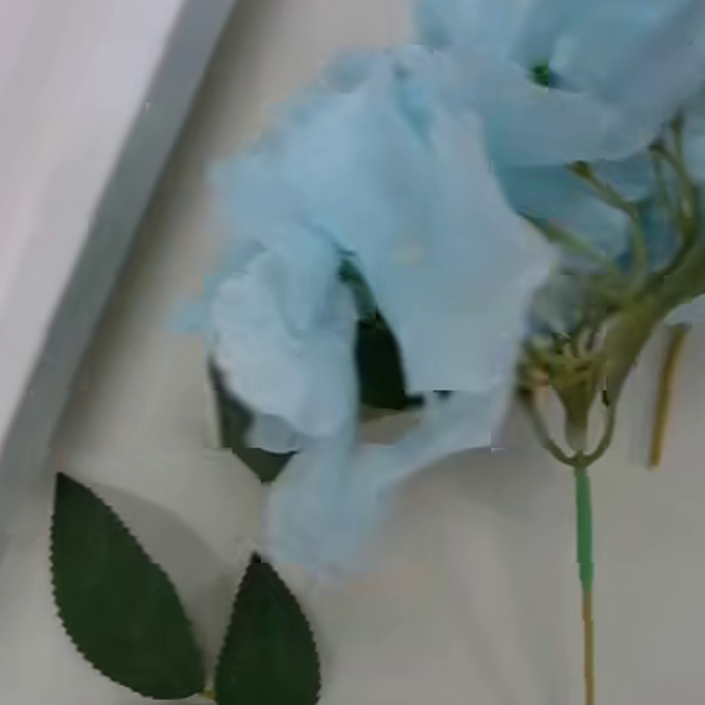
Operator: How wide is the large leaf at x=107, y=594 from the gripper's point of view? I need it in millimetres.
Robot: Just about 33 mm.
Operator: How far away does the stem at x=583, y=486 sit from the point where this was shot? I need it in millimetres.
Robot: 233 mm or so.
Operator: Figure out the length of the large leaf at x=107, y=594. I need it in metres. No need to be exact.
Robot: It's about 0.07 m long.
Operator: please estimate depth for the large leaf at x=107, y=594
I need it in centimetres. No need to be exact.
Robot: Looks like 21 cm.
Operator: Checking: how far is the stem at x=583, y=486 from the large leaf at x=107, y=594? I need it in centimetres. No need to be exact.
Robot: approx 15 cm
